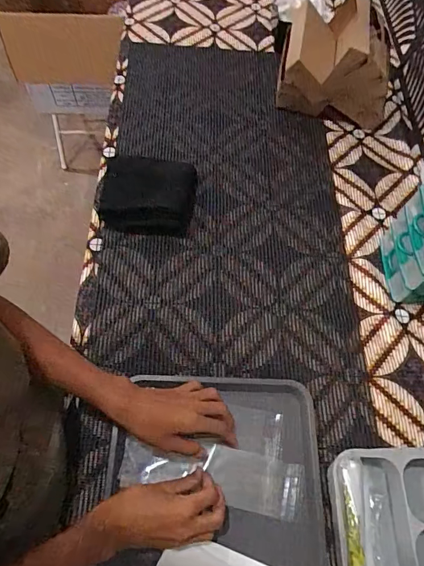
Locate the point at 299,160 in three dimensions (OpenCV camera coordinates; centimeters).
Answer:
(17.7, -24.8, 78.3)

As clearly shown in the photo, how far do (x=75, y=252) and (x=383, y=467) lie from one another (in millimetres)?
1300

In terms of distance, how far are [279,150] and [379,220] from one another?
0.805 ft

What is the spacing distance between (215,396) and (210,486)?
11.0cm

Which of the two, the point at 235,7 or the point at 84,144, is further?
the point at 84,144

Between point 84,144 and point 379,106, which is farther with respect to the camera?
point 84,144

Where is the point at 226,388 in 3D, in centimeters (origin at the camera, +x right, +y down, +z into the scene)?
(2.1, 15.5, 57.1)

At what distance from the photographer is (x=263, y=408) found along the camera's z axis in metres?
0.566

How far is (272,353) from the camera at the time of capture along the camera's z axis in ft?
2.003

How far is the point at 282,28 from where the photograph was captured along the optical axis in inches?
36.22

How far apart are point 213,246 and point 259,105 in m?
0.369

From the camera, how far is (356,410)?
22.96 inches

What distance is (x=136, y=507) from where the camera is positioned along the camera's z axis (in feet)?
1.457

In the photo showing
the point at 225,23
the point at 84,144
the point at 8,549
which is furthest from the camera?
the point at 84,144

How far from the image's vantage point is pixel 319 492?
52.6cm

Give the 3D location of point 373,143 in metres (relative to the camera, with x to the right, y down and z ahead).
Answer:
(0.338, -0.292, 0.809)

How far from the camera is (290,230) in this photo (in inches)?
27.94

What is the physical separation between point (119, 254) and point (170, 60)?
49.9cm

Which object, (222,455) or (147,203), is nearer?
(222,455)

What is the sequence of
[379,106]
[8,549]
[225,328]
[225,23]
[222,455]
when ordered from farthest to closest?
1. [225,23]
2. [379,106]
3. [225,328]
4. [222,455]
5. [8,549]

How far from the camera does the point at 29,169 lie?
1.710 meters

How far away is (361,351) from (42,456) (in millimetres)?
476

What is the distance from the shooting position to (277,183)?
2.459 feet
